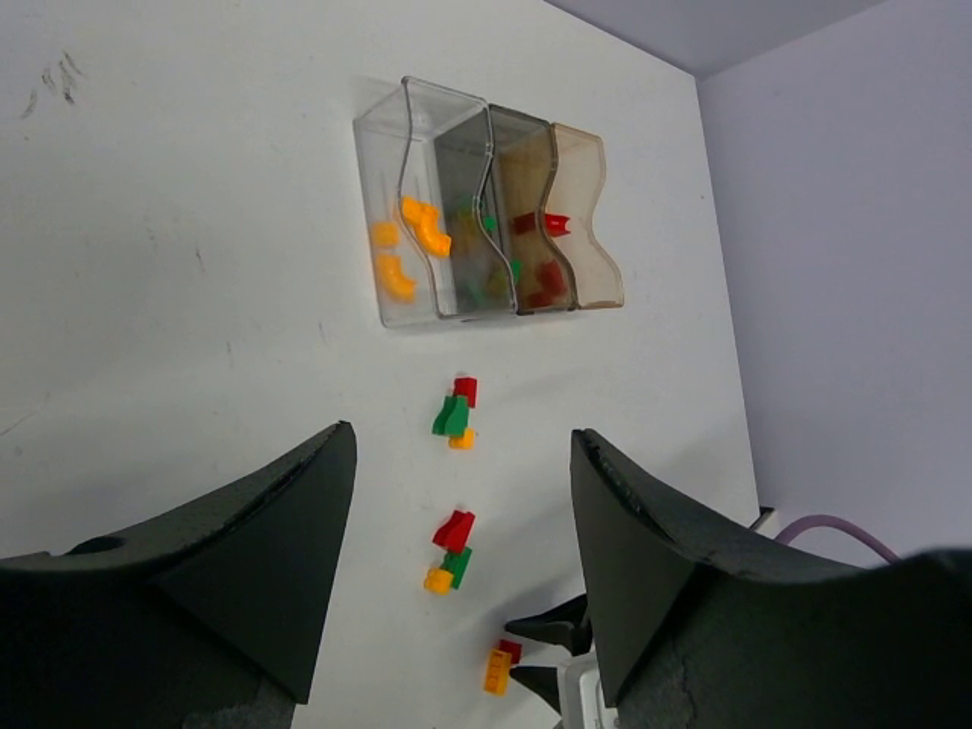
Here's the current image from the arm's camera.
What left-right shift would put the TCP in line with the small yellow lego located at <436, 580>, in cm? Left by 3.0 centimeters
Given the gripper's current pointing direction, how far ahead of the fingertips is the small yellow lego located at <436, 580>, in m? 0.074 meters
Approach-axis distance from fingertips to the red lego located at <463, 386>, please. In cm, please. 20.7 centimeters
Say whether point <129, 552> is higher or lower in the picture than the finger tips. Lower
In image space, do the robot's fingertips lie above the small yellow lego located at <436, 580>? Yes
